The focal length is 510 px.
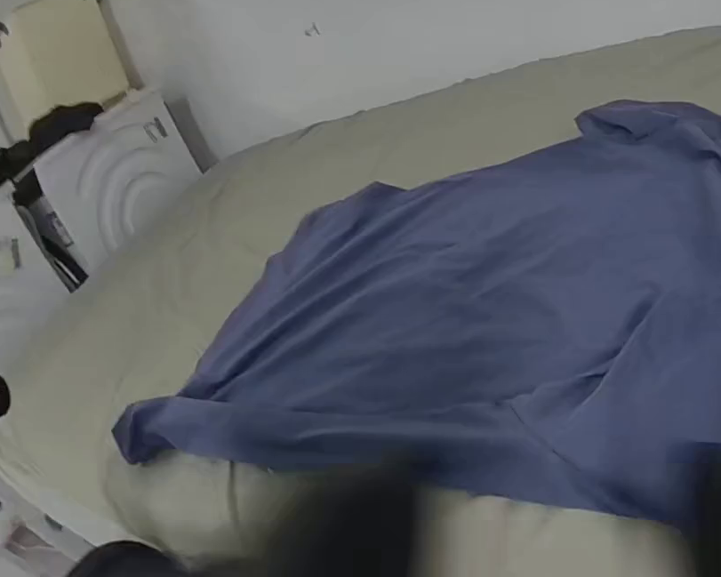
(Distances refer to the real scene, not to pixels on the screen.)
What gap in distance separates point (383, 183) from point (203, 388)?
379 mm

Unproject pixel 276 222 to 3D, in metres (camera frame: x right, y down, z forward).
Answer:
(-0.147, -0.108, 0.877)

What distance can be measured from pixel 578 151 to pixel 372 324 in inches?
12.88

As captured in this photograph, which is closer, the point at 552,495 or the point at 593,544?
the point at 593,544

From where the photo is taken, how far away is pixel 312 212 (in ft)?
2.627

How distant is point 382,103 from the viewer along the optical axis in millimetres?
1436

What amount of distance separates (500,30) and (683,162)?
88.3 centimetres

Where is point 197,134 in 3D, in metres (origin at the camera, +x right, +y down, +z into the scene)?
(-0.651, -0.550, 1.864)

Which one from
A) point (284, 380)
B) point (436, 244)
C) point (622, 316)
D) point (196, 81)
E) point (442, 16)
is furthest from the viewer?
point (196, 81)

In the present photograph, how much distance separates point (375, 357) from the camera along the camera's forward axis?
0.464 m

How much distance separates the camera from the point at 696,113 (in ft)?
1.474

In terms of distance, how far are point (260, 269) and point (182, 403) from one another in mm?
285

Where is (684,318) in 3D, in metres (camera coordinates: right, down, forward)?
(0.229, 0.027, 0.309)

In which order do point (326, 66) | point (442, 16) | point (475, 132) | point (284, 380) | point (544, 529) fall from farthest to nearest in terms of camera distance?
point (326, 66), point (442, 16), point (475, 132), point (284, 380), point (544, 529)

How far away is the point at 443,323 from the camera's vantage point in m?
0.454

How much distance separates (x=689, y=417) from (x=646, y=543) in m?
0.084

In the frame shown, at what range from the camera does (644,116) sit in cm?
49.4

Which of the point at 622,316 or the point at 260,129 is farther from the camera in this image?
the point at 260,129

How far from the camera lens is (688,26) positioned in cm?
91.8

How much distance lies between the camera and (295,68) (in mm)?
1496

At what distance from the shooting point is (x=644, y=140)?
500 millimetres

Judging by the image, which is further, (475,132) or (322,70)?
(322,70)

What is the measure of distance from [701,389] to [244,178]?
3.900 feet
